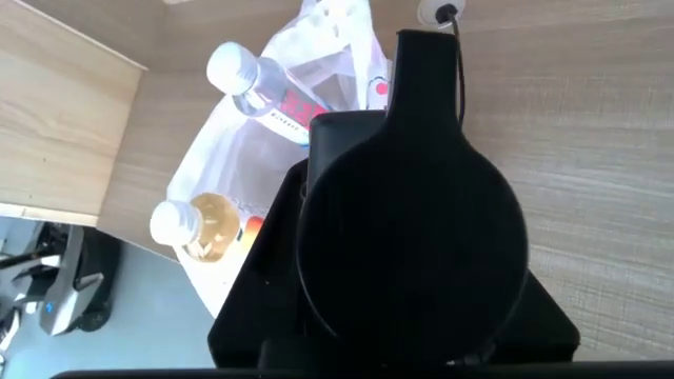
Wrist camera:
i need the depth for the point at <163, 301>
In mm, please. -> About 1160 mm.
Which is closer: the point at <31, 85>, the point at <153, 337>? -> Closer: the point at <31, 85>
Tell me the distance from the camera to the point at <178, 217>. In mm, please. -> 292 mm.
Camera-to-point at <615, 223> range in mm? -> Somewhere near 302 mm.
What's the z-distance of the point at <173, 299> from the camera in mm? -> Somewhere near 1141 mm.
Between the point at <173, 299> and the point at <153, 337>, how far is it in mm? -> Just about 155 mm.
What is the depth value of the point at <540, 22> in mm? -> Approximately 360 mm.
